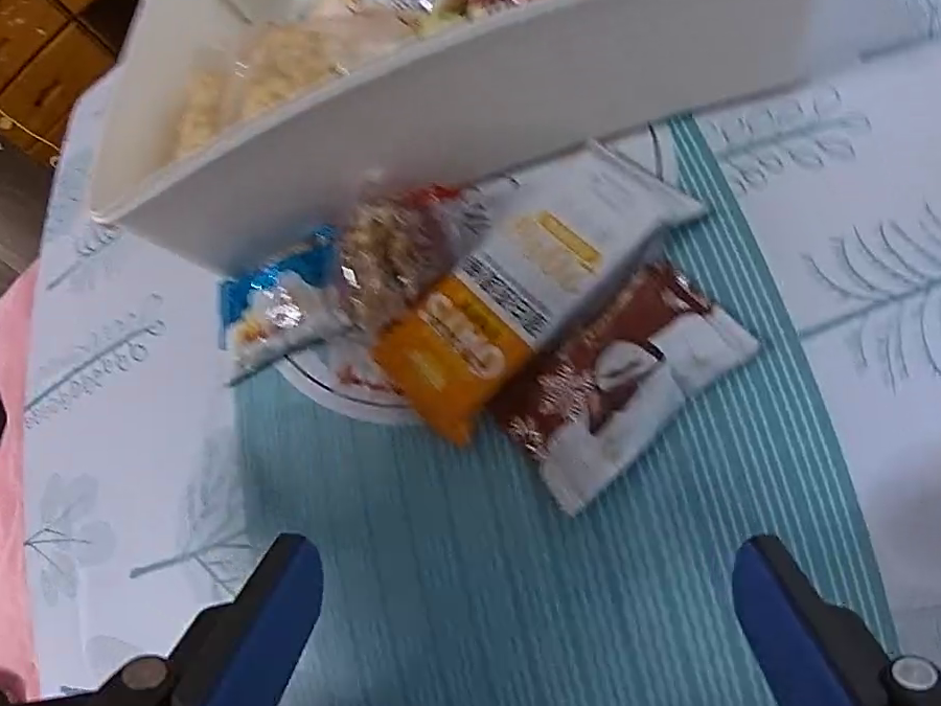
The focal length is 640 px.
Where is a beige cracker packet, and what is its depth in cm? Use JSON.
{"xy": [586, 223], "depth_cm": 22.0}
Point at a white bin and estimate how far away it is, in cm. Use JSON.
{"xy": [615, 52], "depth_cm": 19.9}
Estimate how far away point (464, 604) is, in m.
0.21
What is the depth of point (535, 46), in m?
0.19
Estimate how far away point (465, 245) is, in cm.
25.3
